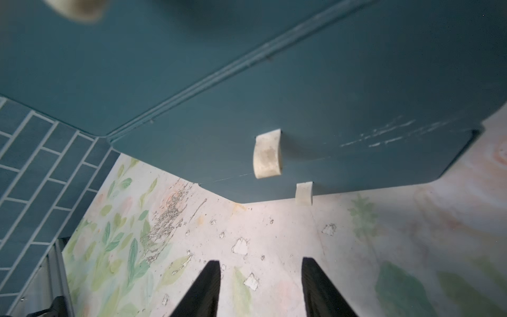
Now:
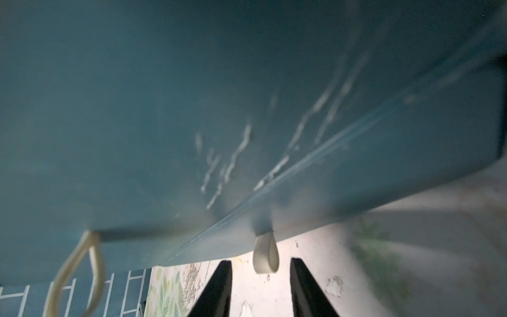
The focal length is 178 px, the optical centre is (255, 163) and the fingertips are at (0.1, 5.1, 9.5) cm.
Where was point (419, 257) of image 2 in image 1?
[387, 217]
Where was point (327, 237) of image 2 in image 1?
[331, 201]
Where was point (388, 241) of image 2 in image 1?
[372, 207]
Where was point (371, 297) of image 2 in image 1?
[353, 236]
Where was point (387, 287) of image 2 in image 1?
[364, 231]
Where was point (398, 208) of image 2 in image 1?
[383, 192]
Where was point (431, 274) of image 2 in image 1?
[391, 225]
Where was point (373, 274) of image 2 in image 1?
[358, 224]
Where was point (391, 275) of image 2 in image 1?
[369, 225]
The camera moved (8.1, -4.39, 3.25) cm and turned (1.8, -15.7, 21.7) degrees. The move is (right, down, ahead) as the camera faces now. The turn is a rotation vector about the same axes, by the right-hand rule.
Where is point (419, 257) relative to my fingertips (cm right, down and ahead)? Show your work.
In image 1: (387, 217)
Lens distortion: small
With the camera's turn undone = (387, 217) rotated by (-1.8, 15.7, -21.7) degrees = (503, 160)
Parallax in y = 160 - 257 = -97 px
Pixels from centre = 160 - 163 = -3 px
Depth = (focal length · move down - pixels from centre · move ahead) / parallax = (178 · (-4.39) - (-3) · 3.25) / (-97) = (-781.42 - (-9.75)) / (-97) = -771.67 / (-97) = 8.0 cm
Right of the camera ≈ 7.4 cm
Down from the camera ≈ 3.9 cm
From the fingertips = (right, down, depth) - fingertips = (7.4, 3.9, 8.0) - (0.1, 5.1, 9.5) = (7.3, -1.2, -1.5) cm
Between the fingers? no
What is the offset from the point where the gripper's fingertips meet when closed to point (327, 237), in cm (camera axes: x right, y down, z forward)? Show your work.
In image 1: (331, 201)
Lens distortion: small
With the camera's turn undone = (331, 201) rotated by (-1.8, 15.7, -21.7) degrees = (410, 167)
Parallax in x = 410 - 327 = 83 px
Pixels from centre = 410 - 255 = 155 px
Depth = (focal length · move right - pixels from centre · move ahead) / parallax = (178 · 8.1 - 155 · 3.25) / 83 = (1441.8 - 503.75) / 83 = 938.05 / 83 = 11.3 cm
Right of the camera ≈ 4.6 cm
Down from the camera ≈ 4.4 cm
From the fingertips = (right, down, depth) - fingertips = (4.6, 4.4, 11.3) - (0.1, 5.1, 9.5) = (4.5, -0.7, 1.8) cm
Between the fingers? no
